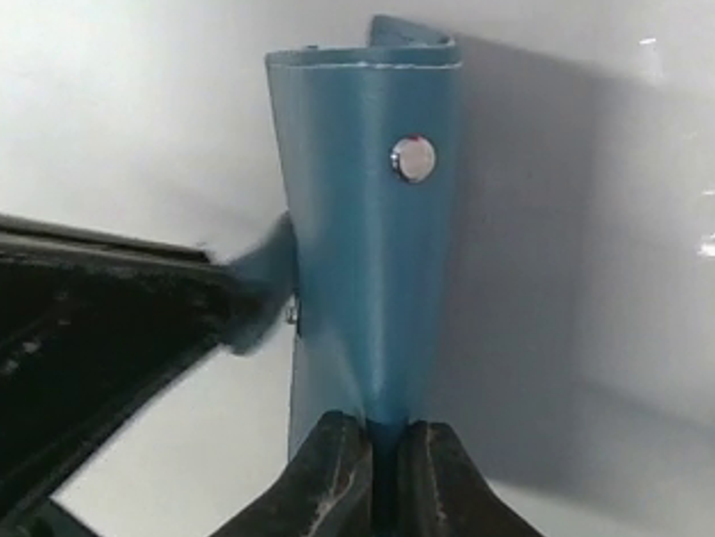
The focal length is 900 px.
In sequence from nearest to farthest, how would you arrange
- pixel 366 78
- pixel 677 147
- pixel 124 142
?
pixel 366 78, pixel 677 147, pixel 124 142

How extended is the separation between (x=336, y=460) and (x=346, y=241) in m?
0.04

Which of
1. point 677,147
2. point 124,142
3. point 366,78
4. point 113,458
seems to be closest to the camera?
point 366,78

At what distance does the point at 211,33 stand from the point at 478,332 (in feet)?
0.35

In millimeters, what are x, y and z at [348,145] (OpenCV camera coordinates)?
(-1, -18, 137)

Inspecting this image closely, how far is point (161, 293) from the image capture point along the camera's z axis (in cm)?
17.9

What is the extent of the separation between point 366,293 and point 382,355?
0.01 metres

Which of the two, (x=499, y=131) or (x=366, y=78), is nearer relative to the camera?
(x=366, y=78)

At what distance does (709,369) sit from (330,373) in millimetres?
68

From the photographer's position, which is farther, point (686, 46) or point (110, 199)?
point (110, 199)

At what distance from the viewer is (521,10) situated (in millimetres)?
171

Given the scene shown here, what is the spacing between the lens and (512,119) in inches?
6.95

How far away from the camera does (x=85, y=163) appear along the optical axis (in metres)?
0.29

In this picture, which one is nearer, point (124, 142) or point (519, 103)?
point (519, 103)

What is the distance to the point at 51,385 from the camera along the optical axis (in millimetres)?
168

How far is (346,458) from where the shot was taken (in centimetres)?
11.6

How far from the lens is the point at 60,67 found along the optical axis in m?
0.29

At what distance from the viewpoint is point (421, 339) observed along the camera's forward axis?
142 millimetres

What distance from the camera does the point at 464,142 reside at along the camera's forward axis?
0.608 ft

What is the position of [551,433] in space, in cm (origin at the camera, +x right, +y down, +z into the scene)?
(4.1, 3.4, 18.4)

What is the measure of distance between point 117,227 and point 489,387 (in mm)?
144

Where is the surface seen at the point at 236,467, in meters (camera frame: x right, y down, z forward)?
(-0.036, 0.059, 0.267)

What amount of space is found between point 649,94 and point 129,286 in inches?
4.04
